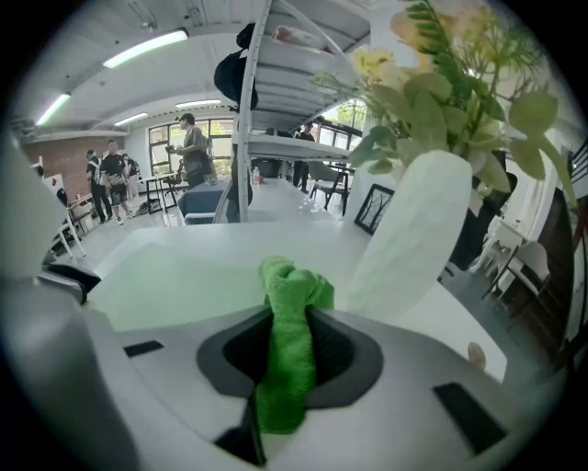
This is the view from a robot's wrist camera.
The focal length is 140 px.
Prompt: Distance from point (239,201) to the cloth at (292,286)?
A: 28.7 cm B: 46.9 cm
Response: B

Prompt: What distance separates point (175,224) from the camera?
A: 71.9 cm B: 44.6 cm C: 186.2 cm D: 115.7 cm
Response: C

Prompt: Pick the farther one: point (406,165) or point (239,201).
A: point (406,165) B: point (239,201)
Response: B

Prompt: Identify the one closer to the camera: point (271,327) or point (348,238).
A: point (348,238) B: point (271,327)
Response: B

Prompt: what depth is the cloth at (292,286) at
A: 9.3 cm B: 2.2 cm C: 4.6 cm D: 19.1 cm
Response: A

